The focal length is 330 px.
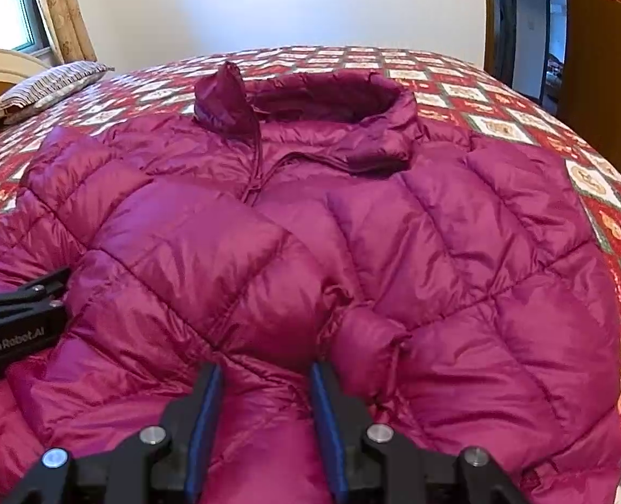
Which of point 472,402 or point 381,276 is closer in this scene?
point 472,402

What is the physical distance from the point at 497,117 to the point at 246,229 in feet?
1.462

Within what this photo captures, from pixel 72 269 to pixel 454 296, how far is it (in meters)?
0.205

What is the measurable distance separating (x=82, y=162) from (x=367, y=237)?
0.208m

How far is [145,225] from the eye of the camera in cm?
13.8

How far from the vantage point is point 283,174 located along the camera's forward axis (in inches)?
9.09

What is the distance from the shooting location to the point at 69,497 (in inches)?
1.58

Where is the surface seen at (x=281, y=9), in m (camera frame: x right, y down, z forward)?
(-0.105, -1.515, 1.641)

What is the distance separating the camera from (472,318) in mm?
115

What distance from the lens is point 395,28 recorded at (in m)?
1.669

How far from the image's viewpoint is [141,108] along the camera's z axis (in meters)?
0.516

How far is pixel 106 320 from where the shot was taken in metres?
0.106

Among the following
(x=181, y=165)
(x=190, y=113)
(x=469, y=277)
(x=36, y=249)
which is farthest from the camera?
(x=190, y=113)

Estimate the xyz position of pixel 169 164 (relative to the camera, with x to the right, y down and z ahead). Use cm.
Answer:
(-10.6, -7.0, 23.4)

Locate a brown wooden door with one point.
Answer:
(611, 57)

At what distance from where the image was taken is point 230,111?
0.261 metres

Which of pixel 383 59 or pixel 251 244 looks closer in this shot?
pixel 251 244

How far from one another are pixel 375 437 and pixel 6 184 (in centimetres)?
59.2
